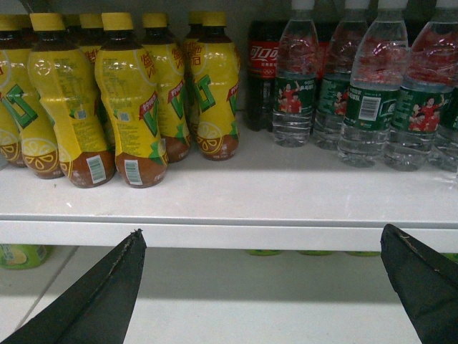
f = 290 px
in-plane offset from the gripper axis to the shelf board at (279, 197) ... 0.05 meters right, then 0.14 meters down
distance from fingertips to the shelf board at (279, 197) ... 0.28 meters
